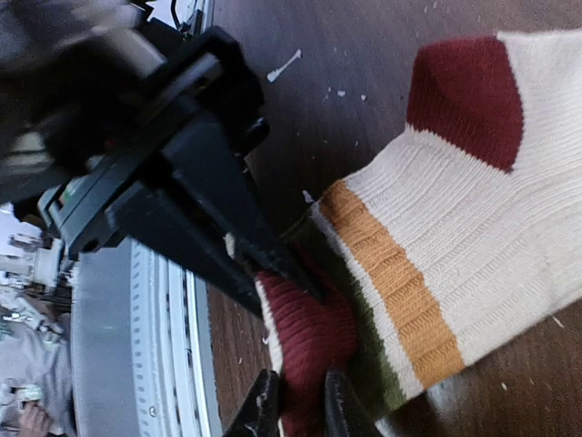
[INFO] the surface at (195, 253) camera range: 9.9 cm
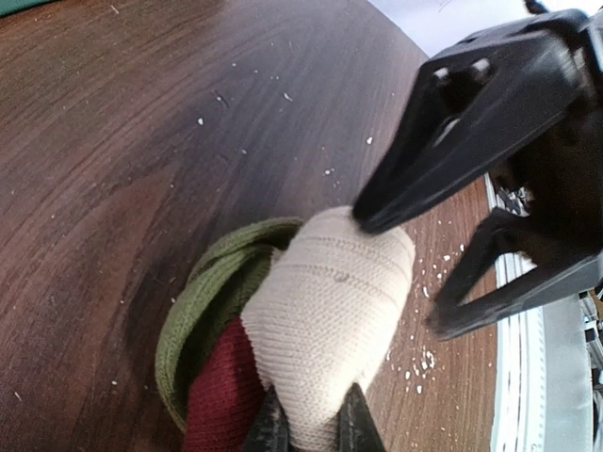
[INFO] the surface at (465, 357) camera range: 18.4 cm
